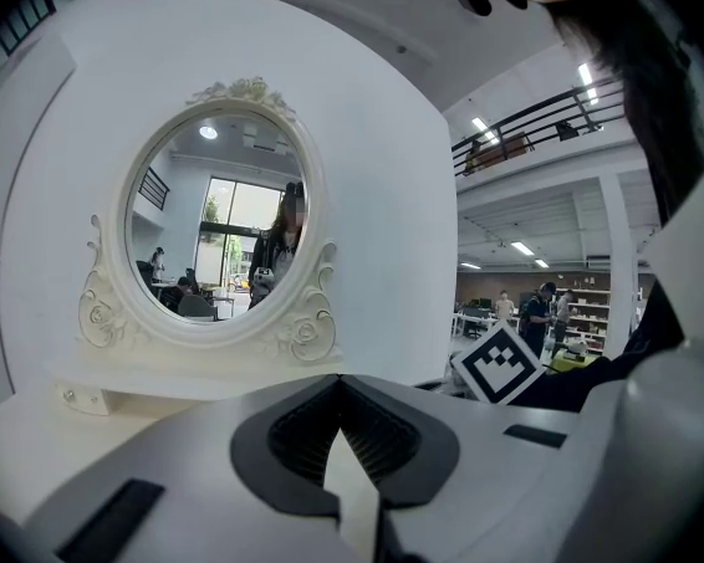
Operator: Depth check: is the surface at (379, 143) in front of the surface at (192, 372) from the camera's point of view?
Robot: no
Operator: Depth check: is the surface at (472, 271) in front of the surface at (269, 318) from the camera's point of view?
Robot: no
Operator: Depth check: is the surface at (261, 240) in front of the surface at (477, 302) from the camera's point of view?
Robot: yes
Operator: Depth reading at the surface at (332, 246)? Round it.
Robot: The range from the camera to the surface at (332, 246) is 46 cm.
